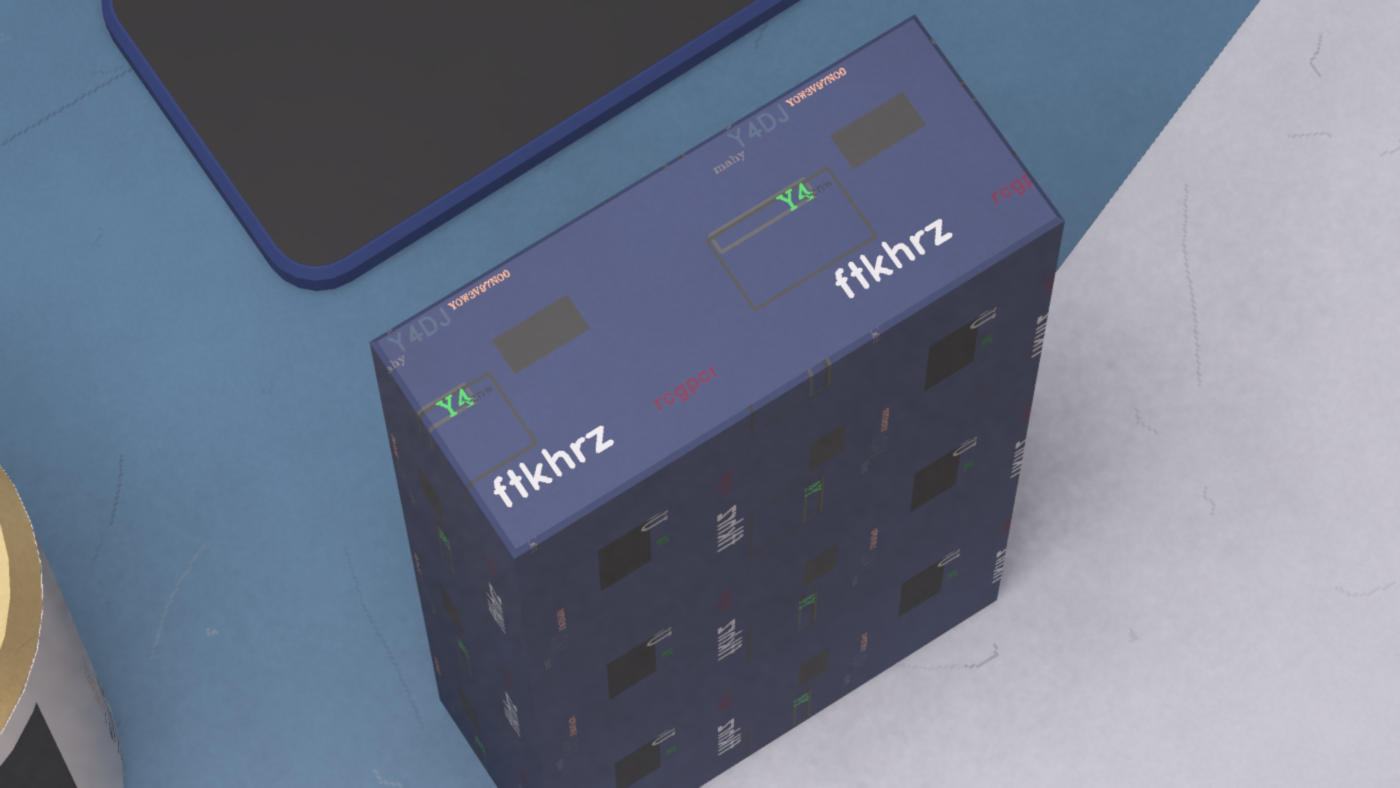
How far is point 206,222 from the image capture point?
0.84 metres

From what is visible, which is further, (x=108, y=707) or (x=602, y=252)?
(x=108, y=707)

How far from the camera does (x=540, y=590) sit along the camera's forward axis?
2.145 feet

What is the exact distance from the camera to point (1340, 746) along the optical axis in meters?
0.80

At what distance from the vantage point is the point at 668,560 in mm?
677

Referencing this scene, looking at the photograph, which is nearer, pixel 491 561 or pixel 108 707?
pixel 491 561

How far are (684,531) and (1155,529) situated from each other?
167 mm

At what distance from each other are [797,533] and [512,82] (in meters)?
0.16

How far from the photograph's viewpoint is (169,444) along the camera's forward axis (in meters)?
0.82

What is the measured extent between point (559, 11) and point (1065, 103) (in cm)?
8.9

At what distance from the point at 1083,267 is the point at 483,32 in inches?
4.38

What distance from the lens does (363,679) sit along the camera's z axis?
2.651ft

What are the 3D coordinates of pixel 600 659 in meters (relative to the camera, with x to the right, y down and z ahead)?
(-0.014, 0.038, 0.700)

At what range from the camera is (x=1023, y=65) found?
845mm

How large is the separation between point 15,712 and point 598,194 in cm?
18.0

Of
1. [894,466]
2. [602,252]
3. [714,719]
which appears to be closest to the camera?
[602,252]

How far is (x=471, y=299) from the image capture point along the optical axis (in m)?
0.65

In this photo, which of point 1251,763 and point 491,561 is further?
point 1251,763

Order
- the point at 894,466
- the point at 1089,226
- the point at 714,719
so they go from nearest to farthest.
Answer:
1. the point at 894,466
2. the point at 714,719
3. the point at 1089,226

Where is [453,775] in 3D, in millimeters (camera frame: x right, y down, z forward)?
(-41, 63, 802)

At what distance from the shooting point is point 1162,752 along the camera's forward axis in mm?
804

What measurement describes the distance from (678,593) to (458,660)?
6.8 centimetres

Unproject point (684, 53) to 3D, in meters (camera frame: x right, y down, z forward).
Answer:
(-0.003, -0.059, 0.838)
